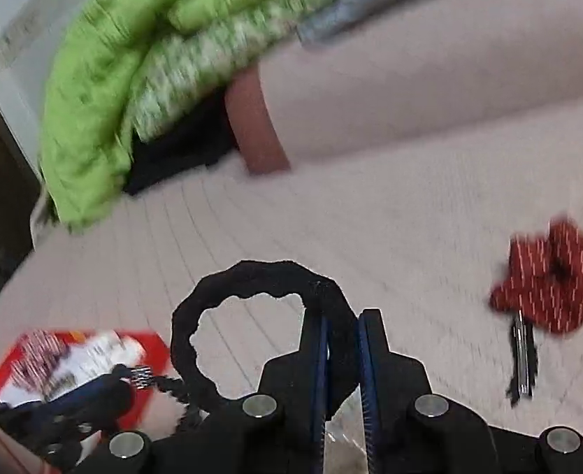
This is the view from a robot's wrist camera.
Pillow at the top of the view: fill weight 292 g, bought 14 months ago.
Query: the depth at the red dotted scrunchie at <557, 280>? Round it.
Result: The camera is 24 cm from the red dotted scrunchie at <557, 280>.
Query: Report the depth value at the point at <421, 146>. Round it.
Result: Around 54 cm.
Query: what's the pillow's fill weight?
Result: 292 g
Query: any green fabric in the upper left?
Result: Yes, there is
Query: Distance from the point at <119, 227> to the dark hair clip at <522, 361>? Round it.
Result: Approximately 66 cm.
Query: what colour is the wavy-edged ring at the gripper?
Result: Black
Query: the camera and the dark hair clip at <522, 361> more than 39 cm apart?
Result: No.
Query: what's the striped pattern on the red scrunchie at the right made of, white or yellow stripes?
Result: It isn't striped; the red scrunchie has small white dots.
